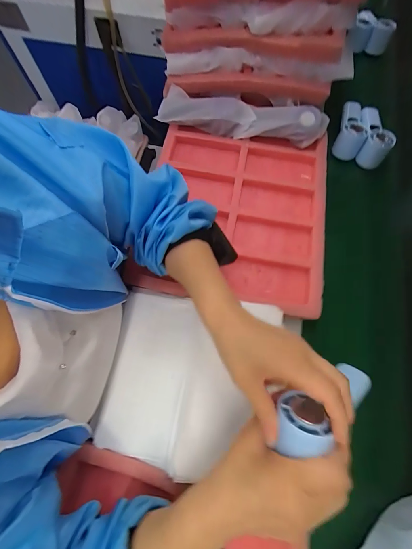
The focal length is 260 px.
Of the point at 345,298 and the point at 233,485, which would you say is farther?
the point at 345,298

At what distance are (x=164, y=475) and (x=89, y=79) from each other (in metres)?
1.125

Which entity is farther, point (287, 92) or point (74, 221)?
point (287, 92)

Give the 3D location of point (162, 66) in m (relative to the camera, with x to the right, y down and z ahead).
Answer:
(-0.131, -0.633, 0.805)

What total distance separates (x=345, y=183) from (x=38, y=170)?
65.3 centimetres

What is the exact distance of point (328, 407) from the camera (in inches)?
8.52

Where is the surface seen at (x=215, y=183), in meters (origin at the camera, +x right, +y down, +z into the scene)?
(0.019, -0.188, 0.548)

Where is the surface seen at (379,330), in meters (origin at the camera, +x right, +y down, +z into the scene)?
(0.384, 0.125, 0.587)

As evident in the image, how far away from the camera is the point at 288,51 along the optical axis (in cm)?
49.0

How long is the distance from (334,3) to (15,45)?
3.158 ft

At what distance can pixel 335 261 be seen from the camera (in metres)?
0.853

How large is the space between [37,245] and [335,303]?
0.598 metres

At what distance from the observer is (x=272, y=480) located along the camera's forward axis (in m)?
0.214

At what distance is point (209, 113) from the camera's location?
20.99 inches

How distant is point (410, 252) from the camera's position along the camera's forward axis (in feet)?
2.489

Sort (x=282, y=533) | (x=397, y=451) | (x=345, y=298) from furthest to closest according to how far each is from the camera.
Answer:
(x=345, y=298)
(x=397, y=451)
(x=282, y=533)

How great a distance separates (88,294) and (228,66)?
51.8 centimetres

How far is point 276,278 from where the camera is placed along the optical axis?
46.4 centimetres

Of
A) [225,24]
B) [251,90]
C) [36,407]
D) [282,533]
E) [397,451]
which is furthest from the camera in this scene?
[251,90]

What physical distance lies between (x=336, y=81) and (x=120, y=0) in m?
0.663

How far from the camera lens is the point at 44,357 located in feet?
0.779

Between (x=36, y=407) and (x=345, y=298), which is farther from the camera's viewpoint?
(x=345, y=298)

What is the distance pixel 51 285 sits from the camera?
0.242 metres
